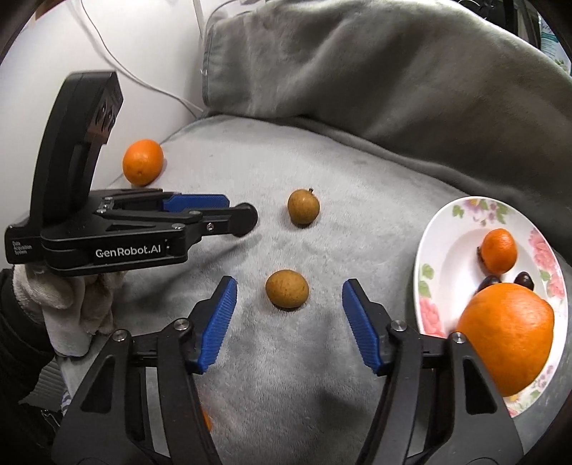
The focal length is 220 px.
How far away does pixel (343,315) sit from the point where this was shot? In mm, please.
I'd say 130 mm.
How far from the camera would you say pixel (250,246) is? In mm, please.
175 mm or so.
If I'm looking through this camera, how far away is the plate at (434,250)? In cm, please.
Approximately 12 cm.
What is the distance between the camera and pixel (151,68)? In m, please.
The depth is 0.25 m.
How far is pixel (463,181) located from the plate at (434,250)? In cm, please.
Approximately 14 cm.
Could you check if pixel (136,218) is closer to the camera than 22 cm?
yes
